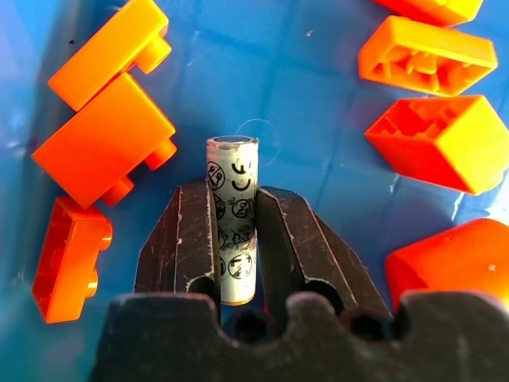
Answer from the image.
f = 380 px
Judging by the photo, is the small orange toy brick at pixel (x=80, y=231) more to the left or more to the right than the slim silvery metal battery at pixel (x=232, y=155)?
left
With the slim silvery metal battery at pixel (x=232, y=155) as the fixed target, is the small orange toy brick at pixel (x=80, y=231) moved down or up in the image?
up
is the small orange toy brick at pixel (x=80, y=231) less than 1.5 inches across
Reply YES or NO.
YES
